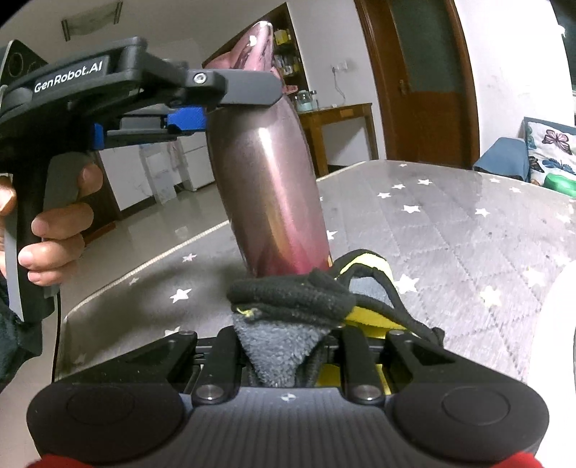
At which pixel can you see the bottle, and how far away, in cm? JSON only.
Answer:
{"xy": [270, 186], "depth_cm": 14.2}

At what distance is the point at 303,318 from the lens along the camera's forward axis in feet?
0.29

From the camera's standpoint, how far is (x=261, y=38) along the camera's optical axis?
0.427 feet

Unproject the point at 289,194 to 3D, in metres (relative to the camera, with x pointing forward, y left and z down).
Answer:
(0.146, 0.001, -0.030)

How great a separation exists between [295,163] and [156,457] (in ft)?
0.47

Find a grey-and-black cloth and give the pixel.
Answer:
[291,298]

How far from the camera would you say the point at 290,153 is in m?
0.14

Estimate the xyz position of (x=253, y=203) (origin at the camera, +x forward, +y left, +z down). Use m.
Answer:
(0.146, 0.021, -0.025)

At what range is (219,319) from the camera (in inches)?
8.71

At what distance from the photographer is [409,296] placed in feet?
0.63

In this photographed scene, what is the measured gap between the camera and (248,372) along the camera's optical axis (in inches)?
3.29

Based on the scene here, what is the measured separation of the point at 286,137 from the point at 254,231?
5.7 centimetres

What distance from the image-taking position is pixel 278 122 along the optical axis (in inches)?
5.27

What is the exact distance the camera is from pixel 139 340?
21.5cm
